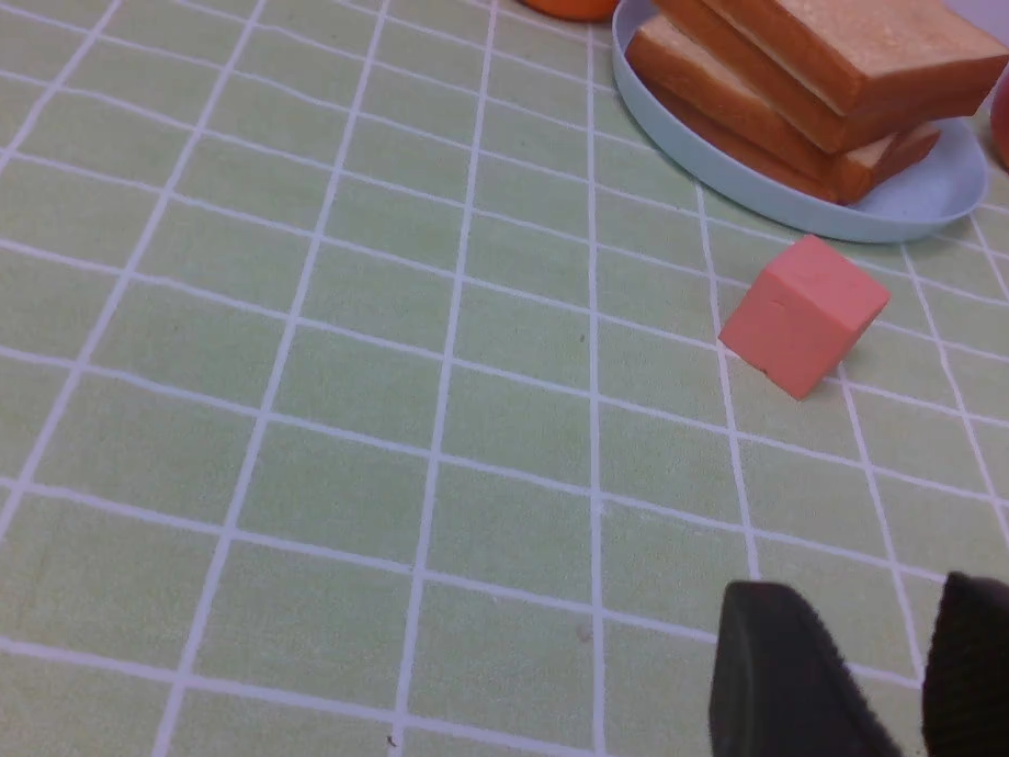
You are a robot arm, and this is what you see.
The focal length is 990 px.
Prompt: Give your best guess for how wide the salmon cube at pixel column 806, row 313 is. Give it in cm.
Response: About 3.9 centimeters, judging by the image.

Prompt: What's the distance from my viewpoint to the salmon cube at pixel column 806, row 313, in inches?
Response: Around 13.1 inches.

